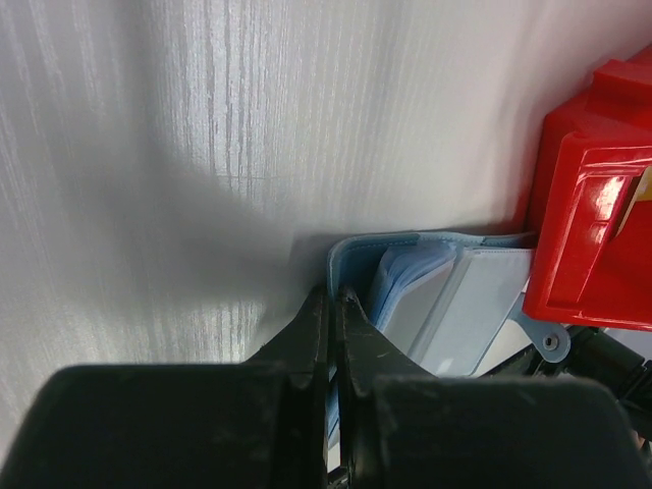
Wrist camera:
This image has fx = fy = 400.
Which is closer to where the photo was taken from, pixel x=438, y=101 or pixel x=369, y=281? Pixel x=438, y=101.
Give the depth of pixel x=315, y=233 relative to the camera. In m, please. 0.130 m.
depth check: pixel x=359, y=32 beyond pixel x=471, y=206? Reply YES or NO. NO.
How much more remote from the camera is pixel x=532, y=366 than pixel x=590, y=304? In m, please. 0.222 m.
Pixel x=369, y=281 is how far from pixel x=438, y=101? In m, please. 0.068 m.
